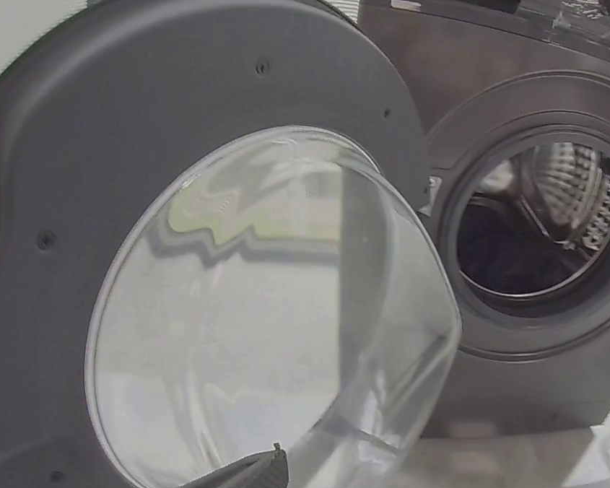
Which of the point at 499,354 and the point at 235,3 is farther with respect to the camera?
the point at 499,354

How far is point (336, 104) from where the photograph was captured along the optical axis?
0.247 m

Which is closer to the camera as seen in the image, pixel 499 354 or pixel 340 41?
pixel 340 41

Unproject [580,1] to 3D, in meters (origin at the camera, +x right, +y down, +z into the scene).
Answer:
(0.272, -0.280, 0.292)

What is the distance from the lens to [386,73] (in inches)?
10.59

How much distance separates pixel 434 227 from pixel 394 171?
0.166 m

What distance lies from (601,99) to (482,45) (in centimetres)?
16.8

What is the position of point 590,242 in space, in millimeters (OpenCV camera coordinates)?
(468, -7, 503)

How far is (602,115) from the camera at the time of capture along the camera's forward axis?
1.152 ft

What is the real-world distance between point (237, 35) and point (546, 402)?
734 mm

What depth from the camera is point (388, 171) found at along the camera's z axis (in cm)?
32.1

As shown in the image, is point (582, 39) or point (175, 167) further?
point (582, 39)

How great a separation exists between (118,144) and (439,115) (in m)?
0.347

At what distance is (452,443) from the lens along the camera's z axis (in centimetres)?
64.6

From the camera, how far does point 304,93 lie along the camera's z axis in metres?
0.223

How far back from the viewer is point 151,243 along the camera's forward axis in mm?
192

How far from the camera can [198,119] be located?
0.183m

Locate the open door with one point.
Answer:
(166, 245)
